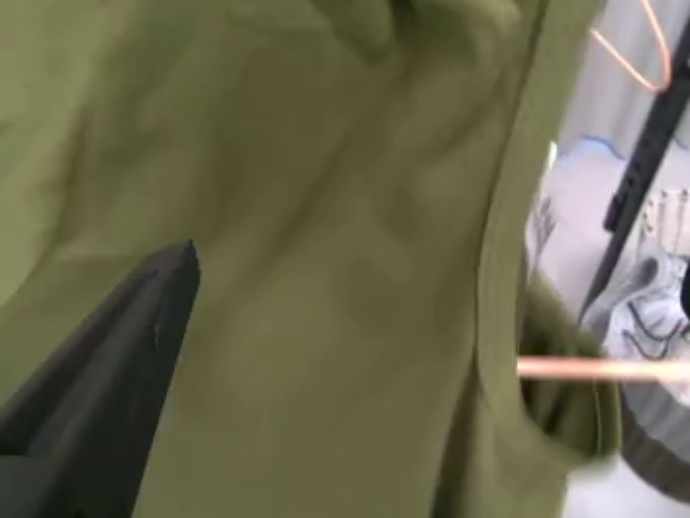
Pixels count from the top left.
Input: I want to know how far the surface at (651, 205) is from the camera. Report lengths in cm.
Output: It's about 100.9 centimetres away.
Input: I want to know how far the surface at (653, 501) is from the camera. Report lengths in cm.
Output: It's about 113.7 centimetres away.
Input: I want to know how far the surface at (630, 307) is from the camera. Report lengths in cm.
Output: It's about 88.8 centimetres away.
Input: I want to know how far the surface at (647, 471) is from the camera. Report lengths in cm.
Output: It's about 112.6 centimetres away.
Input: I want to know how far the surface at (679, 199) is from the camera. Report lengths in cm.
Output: It's about 102.1 centimetres away.
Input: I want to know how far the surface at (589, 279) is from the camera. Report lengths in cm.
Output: It's about 143.8 centimetres away.
